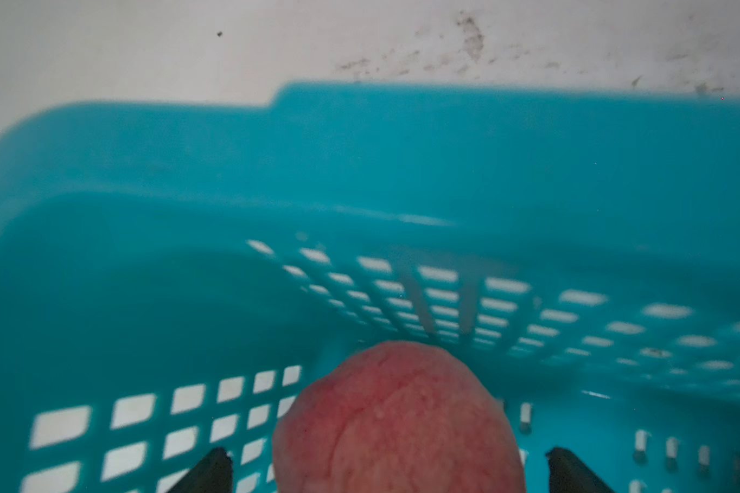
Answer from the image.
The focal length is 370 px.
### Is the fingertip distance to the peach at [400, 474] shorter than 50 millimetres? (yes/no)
Yes

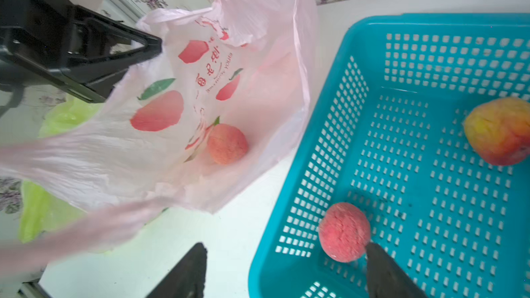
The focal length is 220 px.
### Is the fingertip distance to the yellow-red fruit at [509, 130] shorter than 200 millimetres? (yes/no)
No

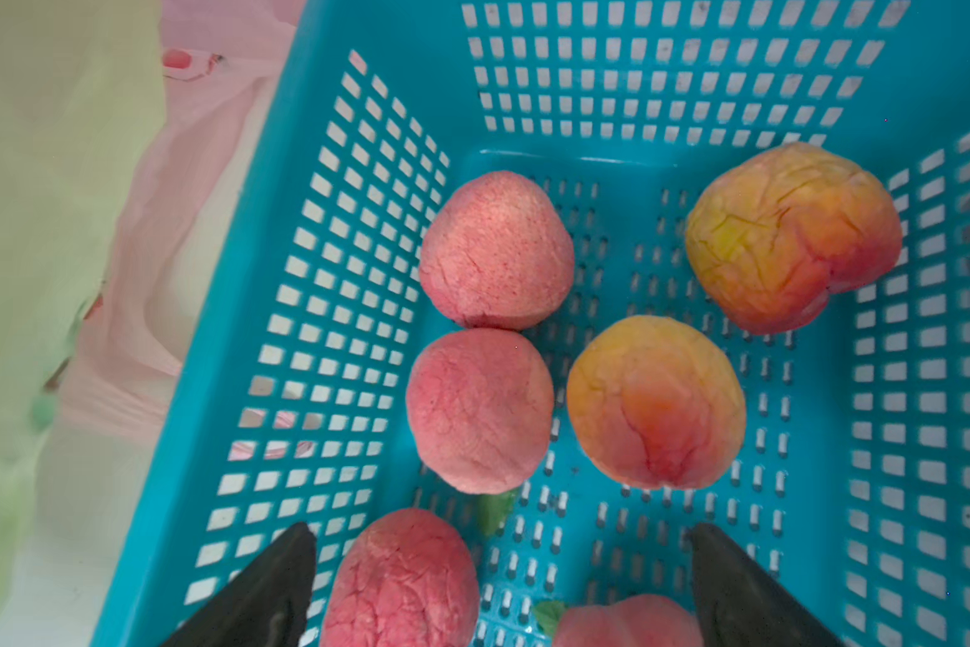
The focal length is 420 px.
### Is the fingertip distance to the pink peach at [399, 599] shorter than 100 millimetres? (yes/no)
Yes

